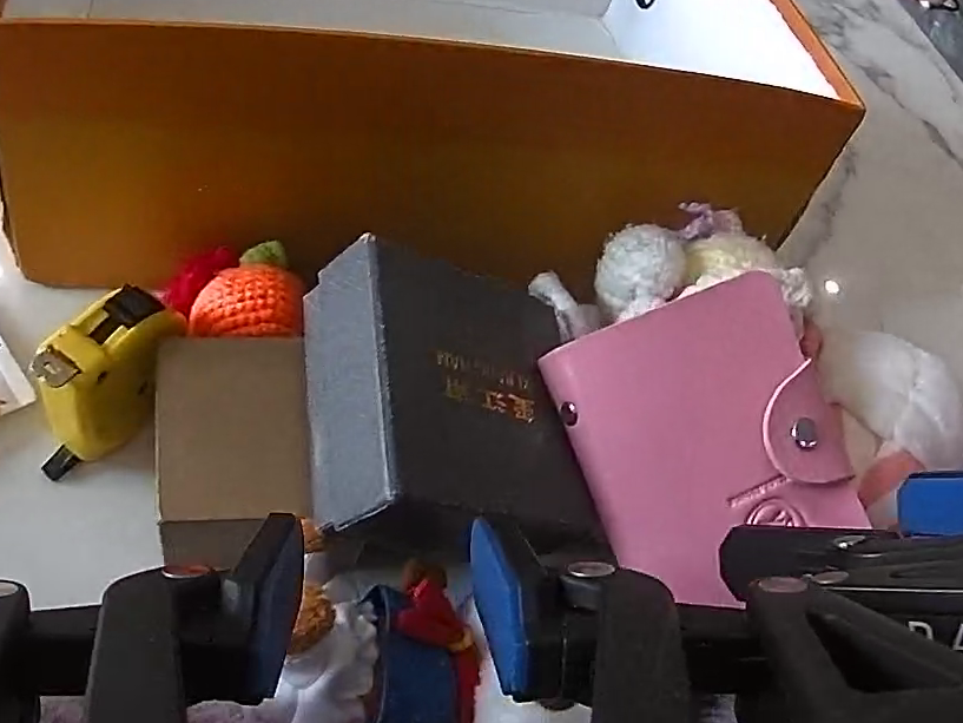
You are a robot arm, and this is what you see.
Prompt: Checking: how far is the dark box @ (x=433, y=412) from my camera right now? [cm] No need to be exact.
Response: 21 centimeters

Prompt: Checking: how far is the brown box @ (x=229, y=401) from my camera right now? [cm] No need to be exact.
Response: 24 centimeters

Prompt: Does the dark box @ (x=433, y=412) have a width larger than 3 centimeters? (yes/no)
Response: yes

